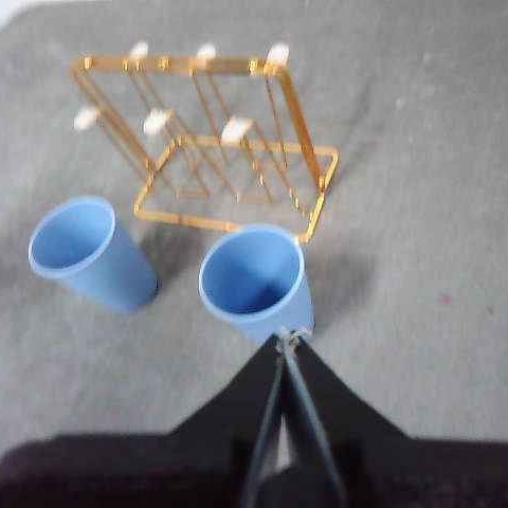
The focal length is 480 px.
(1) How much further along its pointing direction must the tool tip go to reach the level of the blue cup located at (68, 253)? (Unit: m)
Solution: For the fingertips to be even with the blue cup located at (68, 253), the arm must advance 0.34 m.
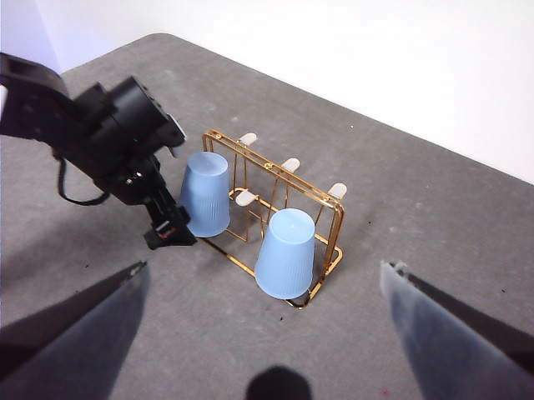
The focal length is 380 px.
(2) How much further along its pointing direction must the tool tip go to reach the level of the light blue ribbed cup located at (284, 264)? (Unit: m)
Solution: For the fingertips to be even with the light blue ribbed cup located at (284, 264), the arm must advance 0.29 m.
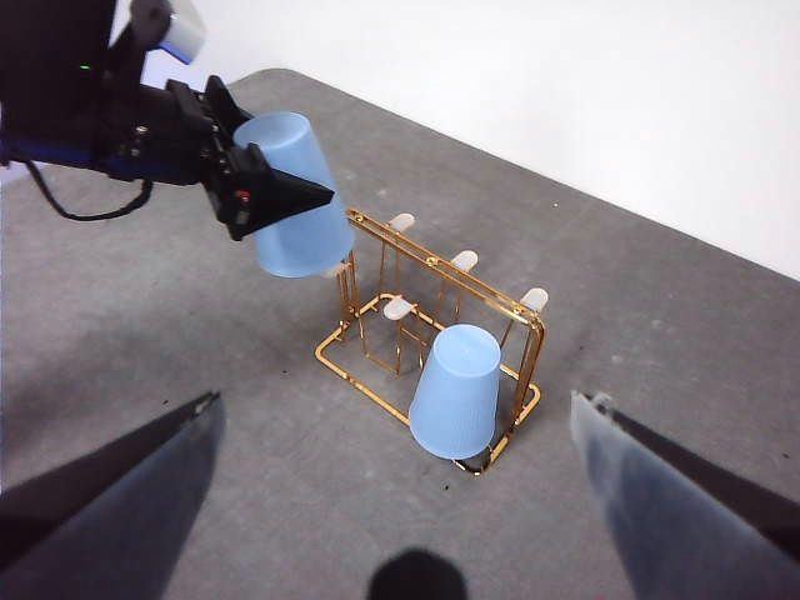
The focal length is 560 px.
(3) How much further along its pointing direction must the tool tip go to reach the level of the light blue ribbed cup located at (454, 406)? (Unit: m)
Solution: For the fingertips to be even with the light blue ribbed cup located at (454, 406), the arm must advance 0.30 m.
